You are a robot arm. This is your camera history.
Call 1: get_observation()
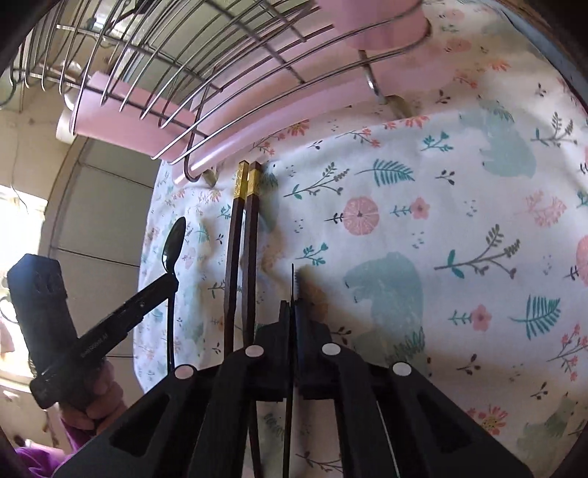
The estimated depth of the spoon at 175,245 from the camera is 182 mm.
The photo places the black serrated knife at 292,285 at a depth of 130 mm.
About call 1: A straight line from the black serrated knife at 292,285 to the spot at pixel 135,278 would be 876 mm long.
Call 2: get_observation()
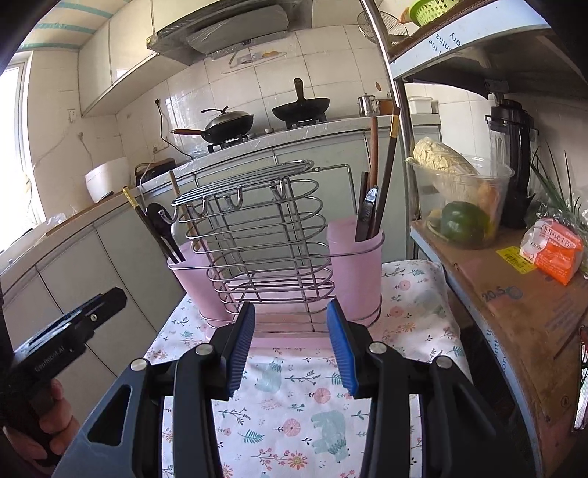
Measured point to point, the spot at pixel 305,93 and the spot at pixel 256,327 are 1430 mm apart.
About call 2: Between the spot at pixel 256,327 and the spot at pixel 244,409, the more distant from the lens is the spot at pixel 256,327.
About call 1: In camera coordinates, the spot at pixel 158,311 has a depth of 234 mm.
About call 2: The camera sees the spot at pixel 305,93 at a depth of 1204 mm.
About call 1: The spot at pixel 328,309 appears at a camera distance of 115 mm.
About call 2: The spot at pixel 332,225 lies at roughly 236 mm from the camera.
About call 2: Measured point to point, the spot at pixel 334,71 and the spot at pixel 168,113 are 1213 mm apart.
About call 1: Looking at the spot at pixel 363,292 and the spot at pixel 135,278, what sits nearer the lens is the spot at pixel 363,292.
